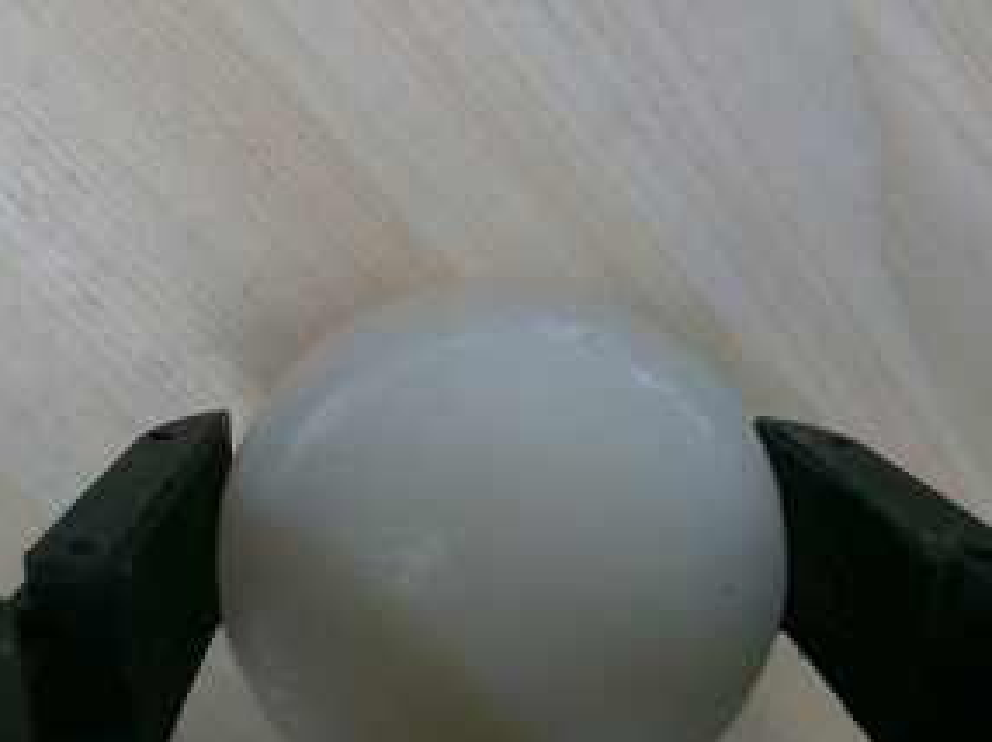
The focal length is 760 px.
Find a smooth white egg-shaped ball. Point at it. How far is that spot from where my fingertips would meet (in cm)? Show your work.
Where the fingertips would meet: pixel (481, 459), depth ~ 11.2 cm
Smooth white egg-shaped ball: pixel (501, 539), depth ~ 7.3 cm
Ahead = object depth - fingertip depth = 7.3 - 11.2 = -3.9 cm
Right of the fingertips ~ -0.1 cm
Down from the fingertips ~ 0.5 cm
Distance = sqrt(ahead**2 + right**2 + down**2) = sqrt((-3.9)**2 + (-0.1)**2 + 0.5**2) = 3.9 cm
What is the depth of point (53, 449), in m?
0.133
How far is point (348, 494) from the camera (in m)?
0.074
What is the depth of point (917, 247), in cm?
12.5
